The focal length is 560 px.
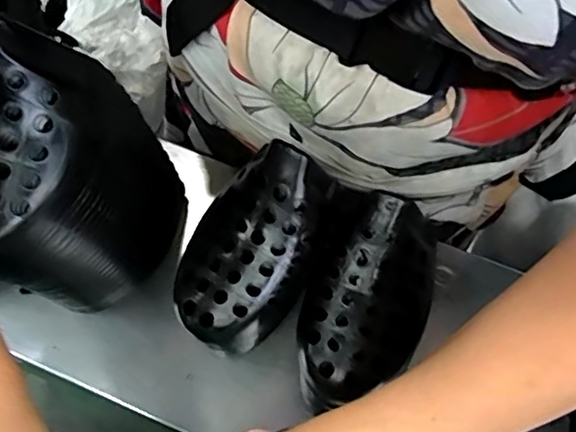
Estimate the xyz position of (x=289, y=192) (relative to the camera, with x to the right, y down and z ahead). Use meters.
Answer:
(0.000, -0.013, 0.322)

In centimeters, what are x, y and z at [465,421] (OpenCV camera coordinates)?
(8.4, 9.8, 26.8)

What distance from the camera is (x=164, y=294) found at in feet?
1.60

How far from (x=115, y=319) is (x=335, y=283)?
223 millimetres

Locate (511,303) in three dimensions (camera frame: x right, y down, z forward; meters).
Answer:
(0.108, 0.043, 0.280)

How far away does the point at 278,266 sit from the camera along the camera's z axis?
33.3 cm

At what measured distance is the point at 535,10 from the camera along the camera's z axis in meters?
0.20

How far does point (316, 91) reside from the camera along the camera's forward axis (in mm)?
331

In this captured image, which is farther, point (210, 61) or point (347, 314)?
point (210, 61)

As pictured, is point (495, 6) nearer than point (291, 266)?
Yes

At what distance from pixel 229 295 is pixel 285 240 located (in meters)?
0.05

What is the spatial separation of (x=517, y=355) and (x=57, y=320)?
1.167 feet

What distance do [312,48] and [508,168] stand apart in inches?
6.96

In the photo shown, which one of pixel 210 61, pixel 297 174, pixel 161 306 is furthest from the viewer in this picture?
pixel 161 306

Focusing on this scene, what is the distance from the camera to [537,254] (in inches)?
27.72

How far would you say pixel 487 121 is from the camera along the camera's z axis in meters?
0.34

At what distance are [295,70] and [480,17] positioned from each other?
0.14 metres

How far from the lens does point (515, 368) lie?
25.6cm

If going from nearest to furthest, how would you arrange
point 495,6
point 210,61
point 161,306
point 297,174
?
1. point 495,6
2. point 297,174
3. point 210,61
4. point 161,306

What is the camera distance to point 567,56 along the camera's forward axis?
21.2 centimetres

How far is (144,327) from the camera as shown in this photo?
0.48 metres

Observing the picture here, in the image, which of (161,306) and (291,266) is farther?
(161,306)

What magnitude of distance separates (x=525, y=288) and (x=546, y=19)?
133 millimetres
